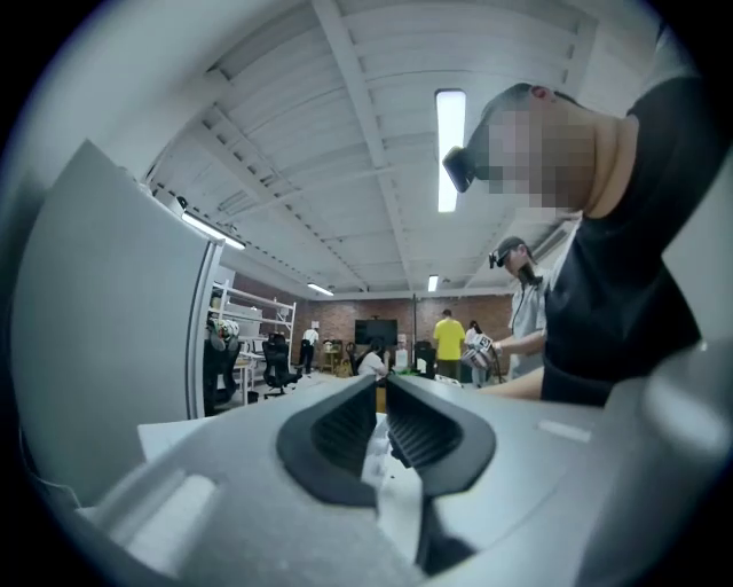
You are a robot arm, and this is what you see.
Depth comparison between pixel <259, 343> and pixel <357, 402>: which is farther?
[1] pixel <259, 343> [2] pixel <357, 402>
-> 1
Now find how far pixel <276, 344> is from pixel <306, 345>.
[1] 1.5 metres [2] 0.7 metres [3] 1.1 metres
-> 1
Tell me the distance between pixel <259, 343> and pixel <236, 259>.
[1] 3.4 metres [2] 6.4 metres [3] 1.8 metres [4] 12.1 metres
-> 3
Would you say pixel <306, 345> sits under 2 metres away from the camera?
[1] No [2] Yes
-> 1
